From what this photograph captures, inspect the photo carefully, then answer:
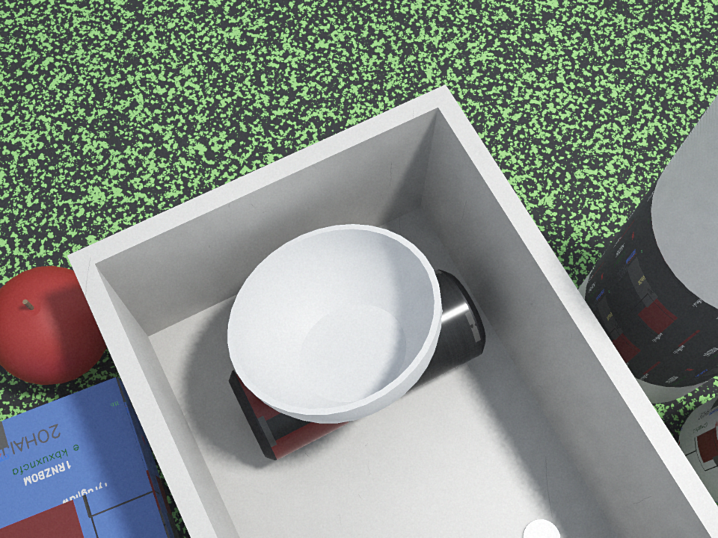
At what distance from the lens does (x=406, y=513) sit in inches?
19.06

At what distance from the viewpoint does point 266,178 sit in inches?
16.75

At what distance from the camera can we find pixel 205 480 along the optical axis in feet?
1.44

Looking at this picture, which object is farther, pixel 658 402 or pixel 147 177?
pixel 147 177

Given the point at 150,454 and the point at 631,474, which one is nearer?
the point at 631,474

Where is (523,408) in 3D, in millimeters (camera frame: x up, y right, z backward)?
(-79, 93, -506)

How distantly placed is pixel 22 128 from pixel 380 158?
0.25m

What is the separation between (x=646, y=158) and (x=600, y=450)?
21.1 cm

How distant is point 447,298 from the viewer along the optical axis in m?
0.47

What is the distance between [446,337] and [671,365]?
0.370 ft

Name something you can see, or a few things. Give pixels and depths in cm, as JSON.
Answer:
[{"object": "bowl", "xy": [336, 323], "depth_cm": 46.4}]

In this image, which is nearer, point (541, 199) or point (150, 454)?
point (150, 454)

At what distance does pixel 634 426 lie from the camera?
391mm

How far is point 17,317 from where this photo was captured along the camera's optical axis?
46.2 centimetres

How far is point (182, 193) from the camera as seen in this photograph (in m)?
0.55

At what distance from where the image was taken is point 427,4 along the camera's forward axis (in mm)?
607

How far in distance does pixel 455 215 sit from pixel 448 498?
0.508 feet

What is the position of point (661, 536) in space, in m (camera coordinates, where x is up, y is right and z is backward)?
(-0.126, 0.143, -0.421)
